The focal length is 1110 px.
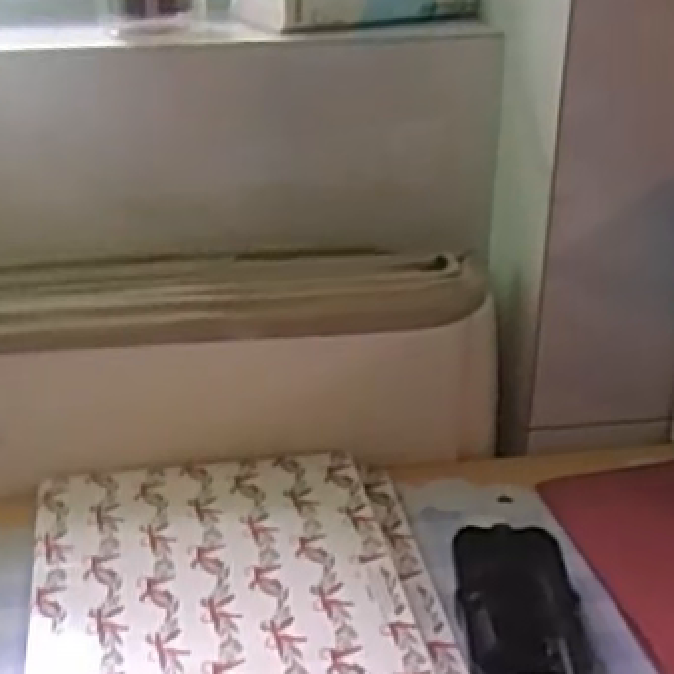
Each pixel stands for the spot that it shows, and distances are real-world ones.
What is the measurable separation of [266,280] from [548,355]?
0.566 ft

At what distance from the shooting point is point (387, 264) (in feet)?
2.106

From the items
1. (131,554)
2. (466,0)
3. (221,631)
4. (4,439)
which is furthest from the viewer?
(466,0)

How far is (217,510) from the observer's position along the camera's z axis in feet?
1.924

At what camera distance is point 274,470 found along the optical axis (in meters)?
0.623

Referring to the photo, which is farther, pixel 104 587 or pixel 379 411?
pixel 379 411

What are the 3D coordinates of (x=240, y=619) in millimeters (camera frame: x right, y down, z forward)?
(-44, 130, 505)

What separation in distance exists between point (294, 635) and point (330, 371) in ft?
0.678

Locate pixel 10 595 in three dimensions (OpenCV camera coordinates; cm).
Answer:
(-16.1, 12.8, 53.7)

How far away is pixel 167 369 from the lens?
0.650m

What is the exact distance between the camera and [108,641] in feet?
1.604

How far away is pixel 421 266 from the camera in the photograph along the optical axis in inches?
25.33

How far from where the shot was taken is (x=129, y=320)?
591 millimetres

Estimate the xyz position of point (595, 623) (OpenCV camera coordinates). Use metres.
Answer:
(0.122, 0.136, 0.526)

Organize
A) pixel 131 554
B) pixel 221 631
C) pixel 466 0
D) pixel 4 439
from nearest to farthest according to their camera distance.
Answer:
pixel 221 631
pixel 131 554
pixel 4 439
pixel 466 0

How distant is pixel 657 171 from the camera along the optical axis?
0.646 m

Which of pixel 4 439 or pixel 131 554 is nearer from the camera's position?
pixel 131 554

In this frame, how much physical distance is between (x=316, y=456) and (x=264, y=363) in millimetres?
68

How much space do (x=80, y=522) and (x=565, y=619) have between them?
0.820 ft

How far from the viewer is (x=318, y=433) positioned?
67.2 centimetres

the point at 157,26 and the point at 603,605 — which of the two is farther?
the point at 157,26

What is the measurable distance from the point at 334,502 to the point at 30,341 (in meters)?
0.182
